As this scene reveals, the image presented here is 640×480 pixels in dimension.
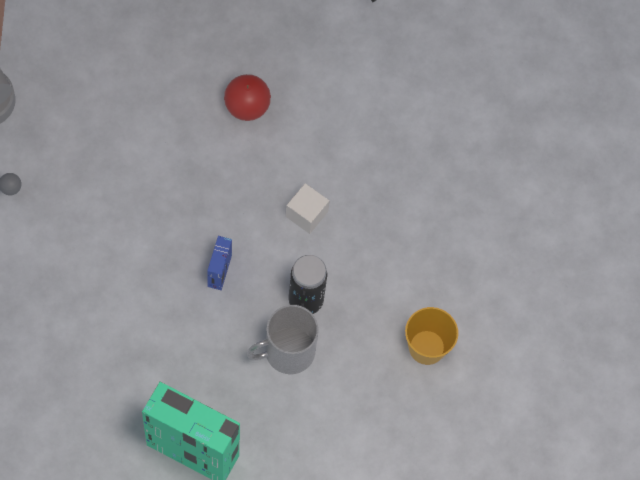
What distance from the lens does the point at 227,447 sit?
2.94 meters

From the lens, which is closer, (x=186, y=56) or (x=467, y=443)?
(x=467, y=443)

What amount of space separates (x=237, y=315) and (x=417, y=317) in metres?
0.31

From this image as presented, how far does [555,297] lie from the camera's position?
325.8 centimetres

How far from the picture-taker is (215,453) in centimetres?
294.1

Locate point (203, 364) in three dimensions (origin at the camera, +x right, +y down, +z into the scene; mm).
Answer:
(-199, 212, 3182)

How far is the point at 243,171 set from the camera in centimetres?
332.0

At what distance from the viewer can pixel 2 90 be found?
3.25 metres

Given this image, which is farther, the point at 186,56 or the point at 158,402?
the point at 186,56

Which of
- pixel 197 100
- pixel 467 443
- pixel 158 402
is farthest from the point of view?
pixel 197 100

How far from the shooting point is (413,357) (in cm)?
319.2

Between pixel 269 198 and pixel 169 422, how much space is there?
53.5 centimetres

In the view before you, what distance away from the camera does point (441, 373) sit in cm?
319.6

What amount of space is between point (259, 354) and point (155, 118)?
493 mm

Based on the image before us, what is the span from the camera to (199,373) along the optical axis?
3176mm

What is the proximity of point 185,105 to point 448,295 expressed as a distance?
588mm

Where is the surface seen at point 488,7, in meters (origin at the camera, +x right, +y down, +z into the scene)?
(0.313, -0.432, 3.467)

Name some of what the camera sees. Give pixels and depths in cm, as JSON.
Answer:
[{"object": "box", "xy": [191, 432], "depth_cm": 293.1}]
